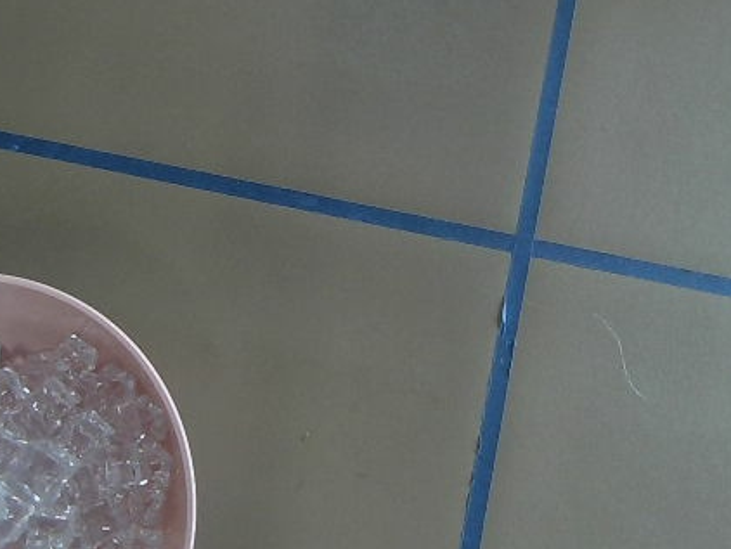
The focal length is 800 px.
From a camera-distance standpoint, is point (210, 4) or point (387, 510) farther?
point (210, 4)

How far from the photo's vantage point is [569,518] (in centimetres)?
43.1

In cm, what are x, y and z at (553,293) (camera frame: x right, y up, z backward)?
(10.2, -1.0, -44.7)

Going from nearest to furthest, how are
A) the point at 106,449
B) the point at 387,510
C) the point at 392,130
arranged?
the point at 106,449, the point at 387,510, the point at 392,130

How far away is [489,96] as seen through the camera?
0.461 m

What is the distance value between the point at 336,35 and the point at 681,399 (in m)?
0.277

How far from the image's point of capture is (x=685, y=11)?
1.556 feet

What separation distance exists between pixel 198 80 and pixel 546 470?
28.8 cm

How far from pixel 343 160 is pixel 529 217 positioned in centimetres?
10.8

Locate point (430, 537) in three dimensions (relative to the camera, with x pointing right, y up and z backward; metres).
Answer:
(0.034, -0.138, -0.426)

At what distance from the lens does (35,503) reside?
1.209ft

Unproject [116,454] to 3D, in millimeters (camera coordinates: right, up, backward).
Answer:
(-121, -88, -384)

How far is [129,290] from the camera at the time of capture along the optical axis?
435 millimetres

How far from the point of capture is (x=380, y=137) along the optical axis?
45.4cm

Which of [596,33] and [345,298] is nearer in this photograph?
[345,298]

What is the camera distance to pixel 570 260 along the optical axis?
45.0 cm

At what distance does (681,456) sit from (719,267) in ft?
0.344

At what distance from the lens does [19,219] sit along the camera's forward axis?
0.437m

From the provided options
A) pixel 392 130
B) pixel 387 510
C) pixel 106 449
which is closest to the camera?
pixel 106 449

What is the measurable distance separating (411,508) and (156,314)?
6.75 inches

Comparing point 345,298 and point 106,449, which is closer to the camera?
point 106,449

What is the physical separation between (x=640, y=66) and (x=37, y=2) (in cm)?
35.2

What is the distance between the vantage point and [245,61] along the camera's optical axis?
45.6cm
